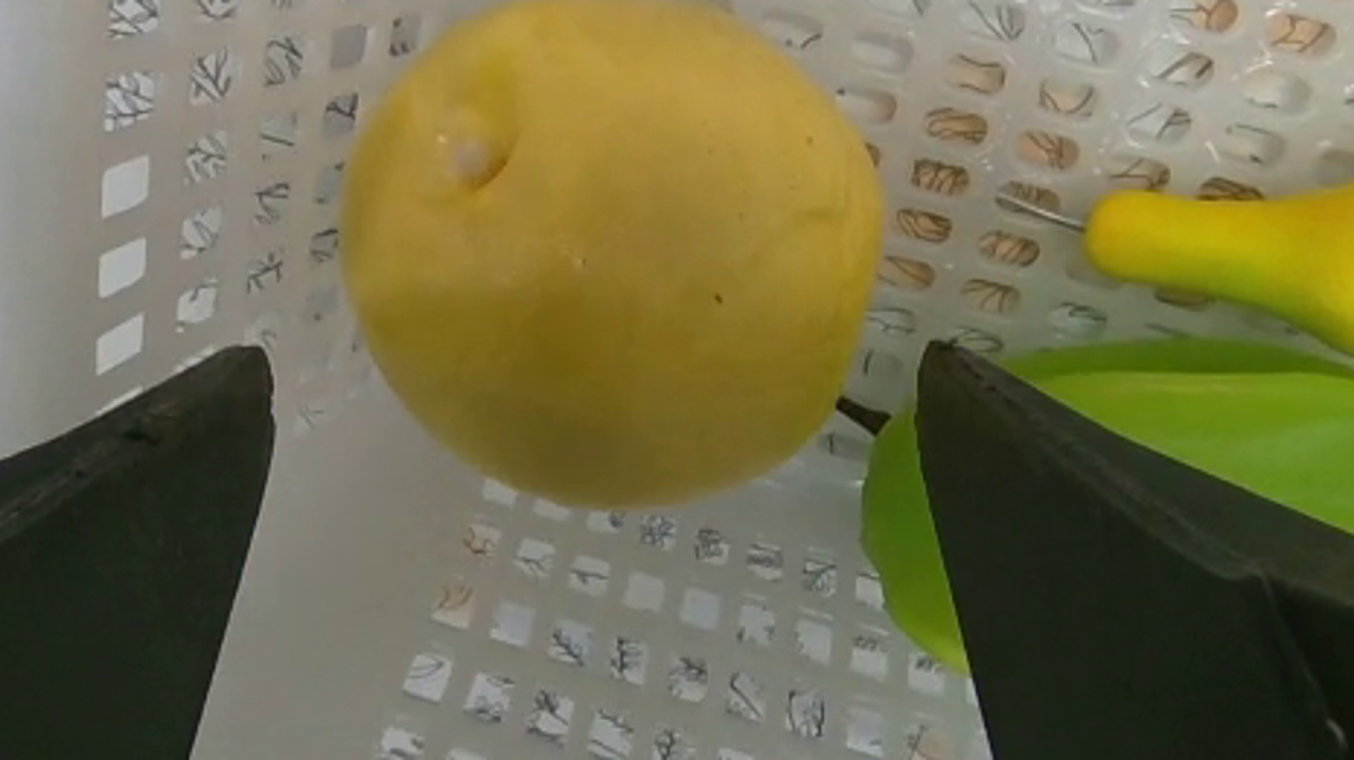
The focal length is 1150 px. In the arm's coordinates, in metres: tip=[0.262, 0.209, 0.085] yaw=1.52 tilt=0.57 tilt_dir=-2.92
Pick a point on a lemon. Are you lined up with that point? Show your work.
Lemon: pixel (612, 214)
Spot straight below the gripper: (593, 372)
Gap right in the picture ≈ 0.004 m
Gap up in the picture ≈ 0.023 m
Picture right, in the arm's axes = (cos(yaw), sin(yaw)) = (cos(1.52), sin(1.52)) = (0.051, 0.999)
Picture up, in the arm's axes = (-sin(yaw), cos(yaw)) = (-0.999, 0.051)
Move = gap right × picture right + gap up × picture up = 0.004 × (0.051, 0.999) + 0.023 × (-0.999, 0.051) = (-0.023, 0.005) m
Goal = tip + move = (0.262, 0.209) + (-0.023, 0.005) = (0.239, 0.214) m
Length of the move = √((-0.023)² + 0.005²) = 0.024 m
Lined up (within 0.02 m)? 0.024 ≥ 0.02, so no
